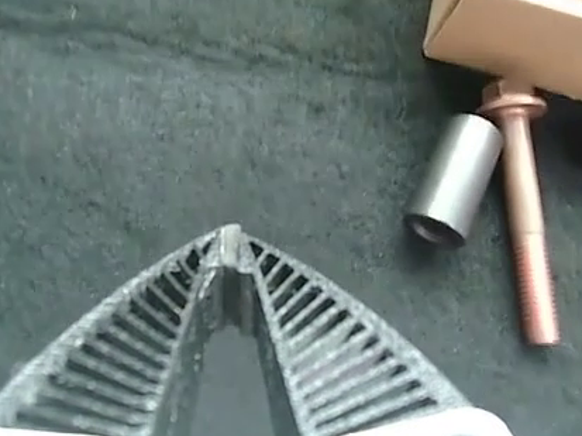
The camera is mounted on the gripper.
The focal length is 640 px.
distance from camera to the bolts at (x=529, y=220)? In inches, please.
~7.1 in
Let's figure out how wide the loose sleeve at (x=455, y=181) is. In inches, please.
~0.7 in
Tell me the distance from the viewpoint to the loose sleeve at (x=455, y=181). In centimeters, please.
~17.6 cm
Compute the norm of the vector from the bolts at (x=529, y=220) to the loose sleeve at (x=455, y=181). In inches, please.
~1.0 in
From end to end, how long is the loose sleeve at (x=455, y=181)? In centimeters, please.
~3.9 cm
